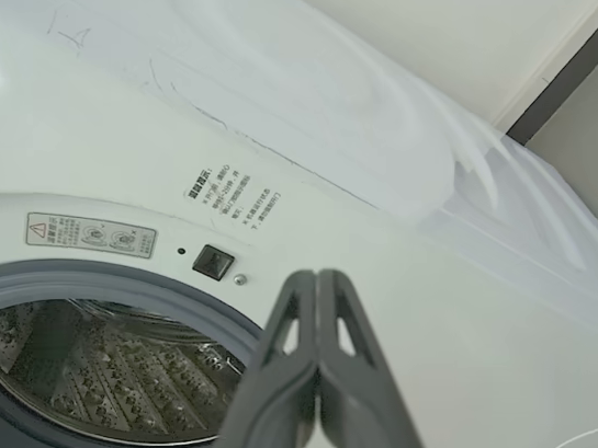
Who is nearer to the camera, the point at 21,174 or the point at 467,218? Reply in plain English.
Between the point at 21,174 and the point at 467,218, the one closer to the camera is the point at 21,174.
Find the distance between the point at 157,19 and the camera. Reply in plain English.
As far as I can tell, the point at 157,19 is 363 millimeters from the camera.
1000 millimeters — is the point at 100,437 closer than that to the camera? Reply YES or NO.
YES
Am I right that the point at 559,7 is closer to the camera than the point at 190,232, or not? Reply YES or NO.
NO
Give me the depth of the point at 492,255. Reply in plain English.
The depth of the point at 492,255 is 376 millimeters.
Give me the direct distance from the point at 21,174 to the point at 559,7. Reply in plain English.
As the crow flies, the point at 21,174 to the point at 559,7 is 820 millimeters.
